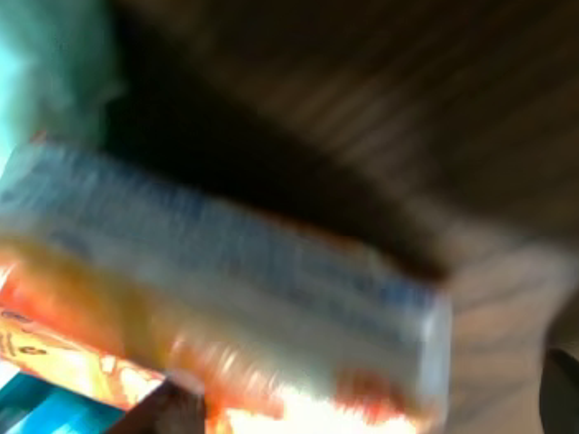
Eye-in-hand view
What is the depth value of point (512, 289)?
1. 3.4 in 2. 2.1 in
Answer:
1
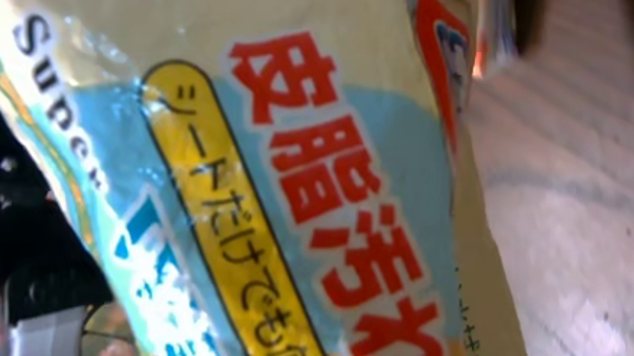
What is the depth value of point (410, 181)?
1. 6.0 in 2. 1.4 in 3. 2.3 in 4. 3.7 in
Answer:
3
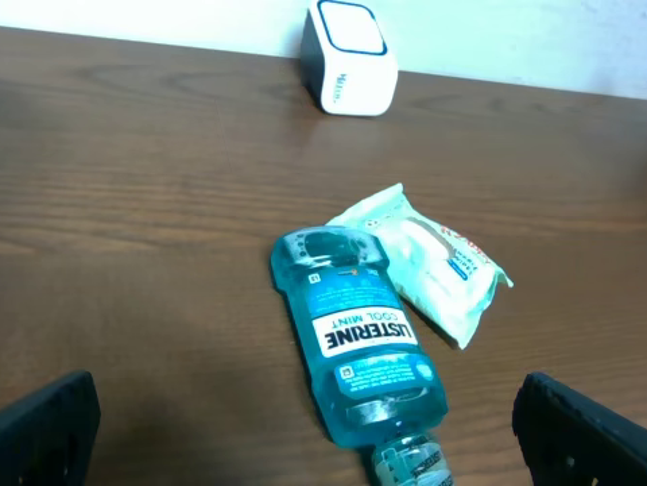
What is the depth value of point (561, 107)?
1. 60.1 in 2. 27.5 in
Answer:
2
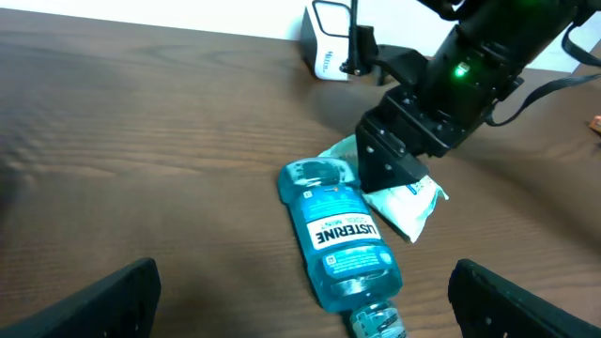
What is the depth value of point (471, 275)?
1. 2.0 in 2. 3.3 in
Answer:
2
